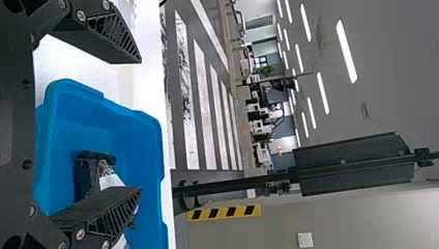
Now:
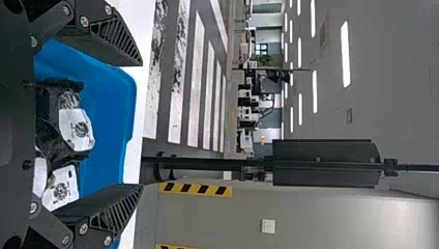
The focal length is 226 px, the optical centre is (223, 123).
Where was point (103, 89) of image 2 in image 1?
[130, 135]
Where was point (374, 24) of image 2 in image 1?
[368, 17]
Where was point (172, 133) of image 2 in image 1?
[190, 160]
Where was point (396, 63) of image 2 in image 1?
[400, 50]
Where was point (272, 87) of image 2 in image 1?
[279, 96]
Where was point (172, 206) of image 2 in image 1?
[203, 235]
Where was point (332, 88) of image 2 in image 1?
[340, 85]
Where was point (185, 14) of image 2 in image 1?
[184, 44]
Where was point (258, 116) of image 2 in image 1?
[270, 127]
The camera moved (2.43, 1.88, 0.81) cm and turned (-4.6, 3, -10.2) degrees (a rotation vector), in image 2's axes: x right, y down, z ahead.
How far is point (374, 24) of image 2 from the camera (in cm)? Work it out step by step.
Same point in image 1: (368, 17)
Lens distortion: small
With the camera's turn undone = (368, 17) rotated by (4.6, -3, 10.2) degrees = (375, 25)
Parallax in x = 375 - 374 = 1 px, too small to triangulate
Depth by eye ≈ 333.7 cm
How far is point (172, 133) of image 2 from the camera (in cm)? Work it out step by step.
Same point in image 1: (190, 160)
Lens distortion: small
With the camera's turn undone = (190, 160) rotated by (4.6, -3, 10.2) degrees = (174, 134)
Parallax in x = 174 - 172 = 2 px, too small to triangulate
Depth by eye ≈ 280.9 cm
